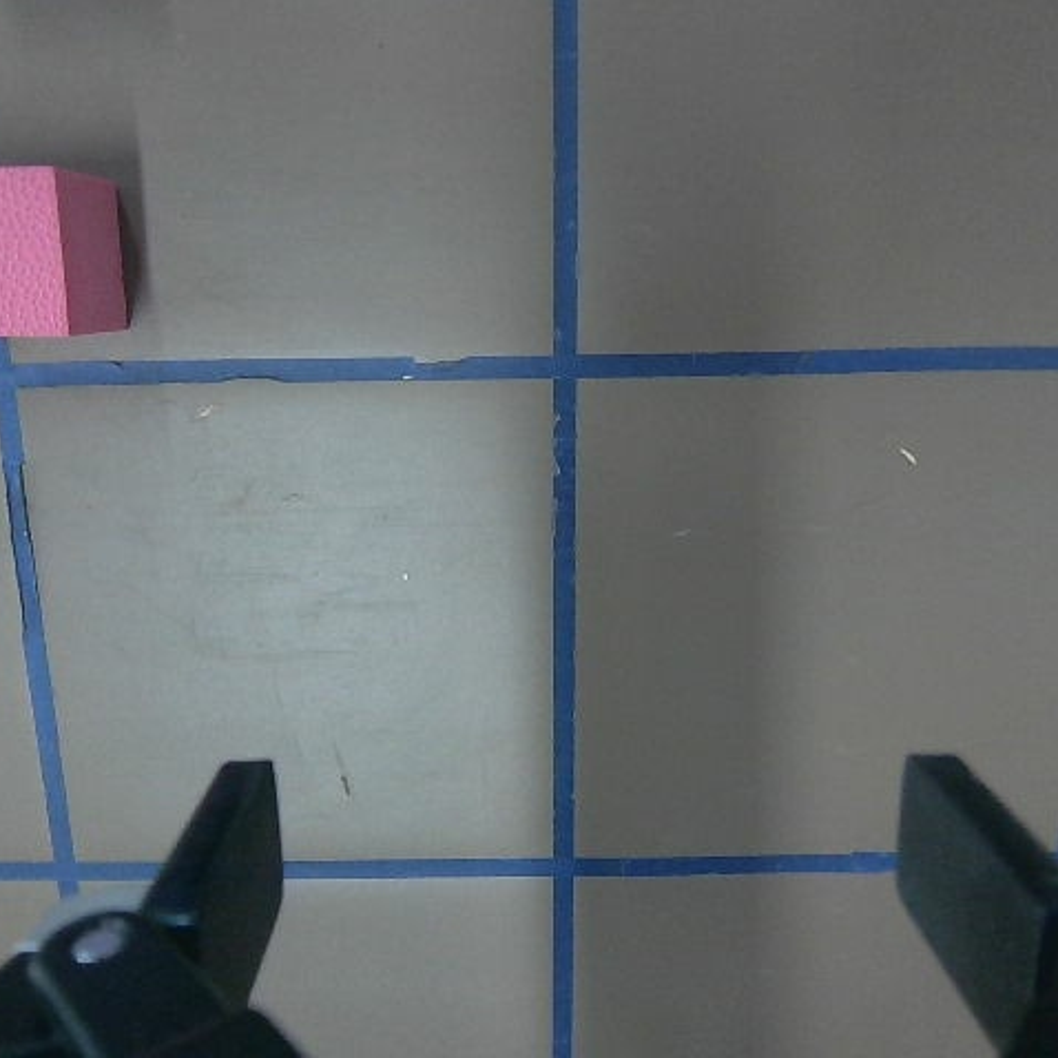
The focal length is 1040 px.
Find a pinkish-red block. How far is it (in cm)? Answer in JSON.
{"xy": [5, 251], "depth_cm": 36.8}
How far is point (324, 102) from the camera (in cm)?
41.1
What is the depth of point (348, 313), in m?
0.432
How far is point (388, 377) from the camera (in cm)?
43.8
